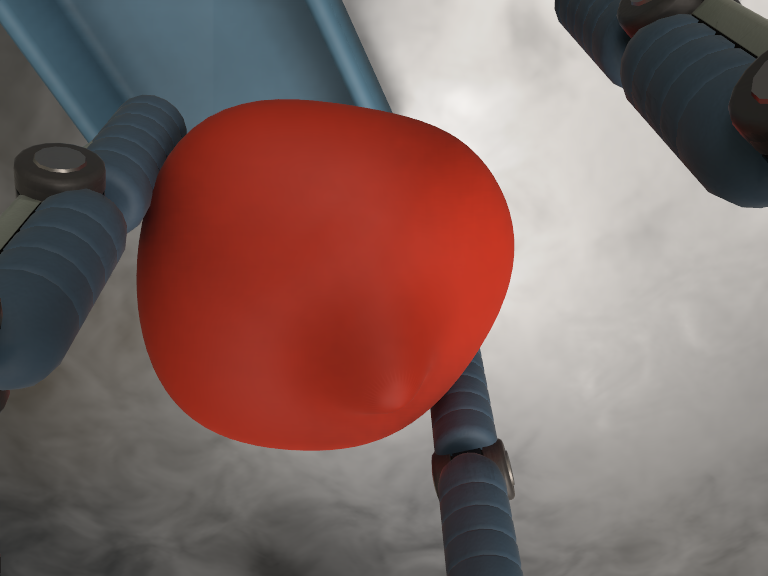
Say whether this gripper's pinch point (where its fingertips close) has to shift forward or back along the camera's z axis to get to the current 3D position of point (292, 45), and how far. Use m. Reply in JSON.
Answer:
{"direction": "forward", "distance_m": 0.158}

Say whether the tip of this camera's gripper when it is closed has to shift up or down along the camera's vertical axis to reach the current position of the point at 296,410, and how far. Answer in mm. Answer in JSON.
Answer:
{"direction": "down", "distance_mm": 48}

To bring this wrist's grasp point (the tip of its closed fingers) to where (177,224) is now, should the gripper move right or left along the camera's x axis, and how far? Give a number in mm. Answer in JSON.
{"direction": "left", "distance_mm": 42}

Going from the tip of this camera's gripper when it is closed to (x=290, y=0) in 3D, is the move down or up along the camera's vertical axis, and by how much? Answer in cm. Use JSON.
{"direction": "up", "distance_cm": 10.4}

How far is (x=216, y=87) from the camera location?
1.096ft

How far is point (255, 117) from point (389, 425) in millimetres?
76

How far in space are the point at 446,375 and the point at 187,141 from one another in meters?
0.076

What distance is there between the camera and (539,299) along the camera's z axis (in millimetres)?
422

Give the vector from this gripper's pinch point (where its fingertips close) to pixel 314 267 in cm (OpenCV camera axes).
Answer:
(-1.6, 1.8, -3.4)

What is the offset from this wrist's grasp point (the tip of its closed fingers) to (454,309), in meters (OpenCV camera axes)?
(0.011, 0.027, -0.016)

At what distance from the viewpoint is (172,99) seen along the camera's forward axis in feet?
1.105

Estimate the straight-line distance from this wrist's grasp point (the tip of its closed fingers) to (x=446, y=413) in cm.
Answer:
5.6

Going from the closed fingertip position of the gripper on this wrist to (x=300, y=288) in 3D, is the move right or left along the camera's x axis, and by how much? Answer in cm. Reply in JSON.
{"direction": "left", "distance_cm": 1.9}

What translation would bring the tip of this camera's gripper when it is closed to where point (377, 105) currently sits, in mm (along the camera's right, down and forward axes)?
(-6, -56, 140)

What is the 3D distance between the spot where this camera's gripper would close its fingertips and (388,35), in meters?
0.190

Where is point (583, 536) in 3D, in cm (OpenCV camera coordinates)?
(15.7, 19.6, 56.1)

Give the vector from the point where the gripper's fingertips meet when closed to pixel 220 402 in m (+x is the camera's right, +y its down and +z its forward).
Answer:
(-0.038, 0.046, -0.016)

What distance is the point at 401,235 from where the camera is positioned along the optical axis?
135 mm

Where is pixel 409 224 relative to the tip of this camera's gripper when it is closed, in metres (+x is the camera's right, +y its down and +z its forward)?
(0.001, 0.010, -0.030)

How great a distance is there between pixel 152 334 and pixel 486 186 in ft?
0.251
